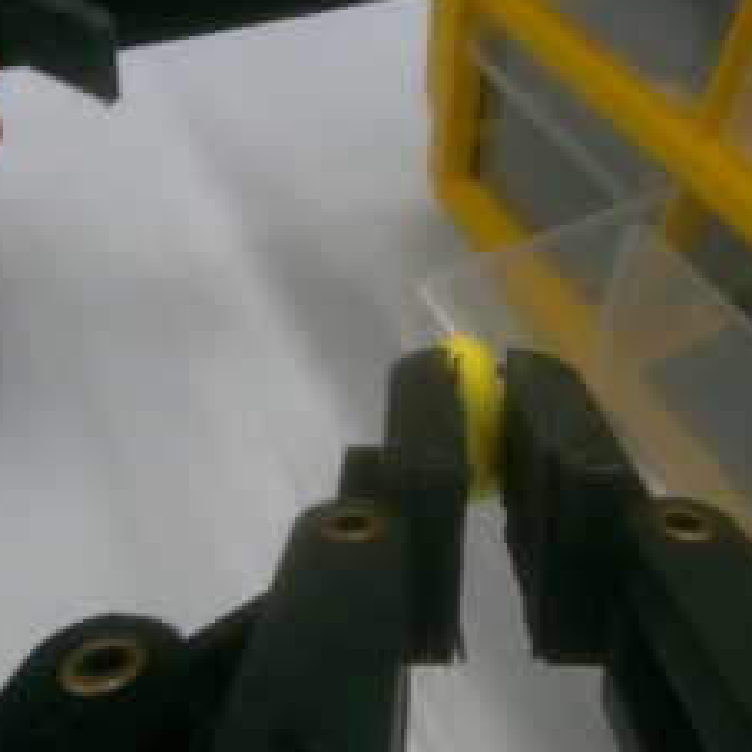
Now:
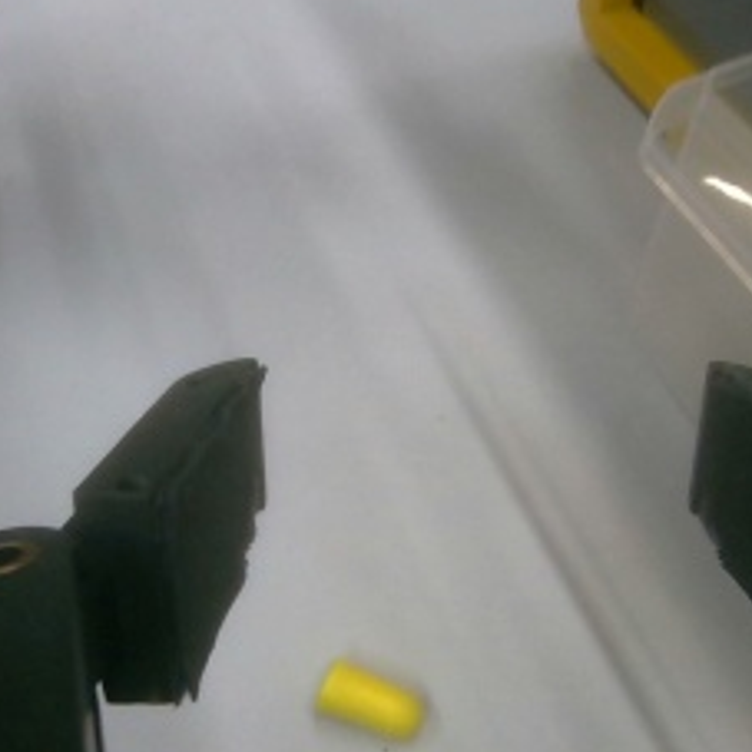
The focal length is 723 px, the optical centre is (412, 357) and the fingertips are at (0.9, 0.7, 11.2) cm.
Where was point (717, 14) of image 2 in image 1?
[536, 184]
